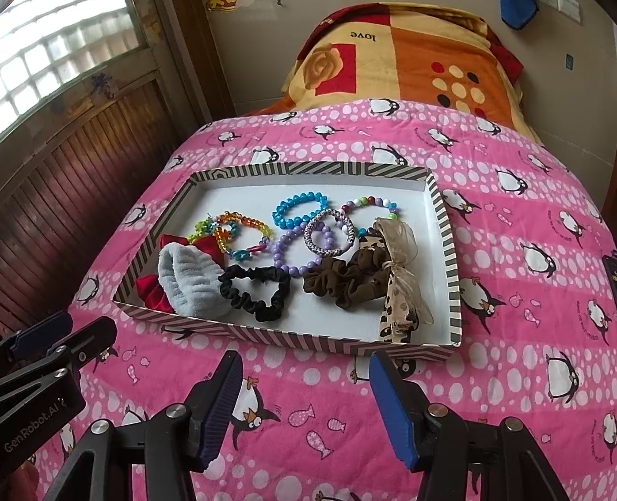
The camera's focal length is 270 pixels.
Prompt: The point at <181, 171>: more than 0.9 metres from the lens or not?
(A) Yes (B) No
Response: B

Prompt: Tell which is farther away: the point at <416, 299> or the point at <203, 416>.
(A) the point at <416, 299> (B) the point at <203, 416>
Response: A

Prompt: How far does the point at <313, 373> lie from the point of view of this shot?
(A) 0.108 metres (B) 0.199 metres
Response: B

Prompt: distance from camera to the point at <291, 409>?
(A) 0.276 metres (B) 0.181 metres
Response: B

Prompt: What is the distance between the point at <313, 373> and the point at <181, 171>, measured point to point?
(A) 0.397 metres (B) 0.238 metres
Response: A

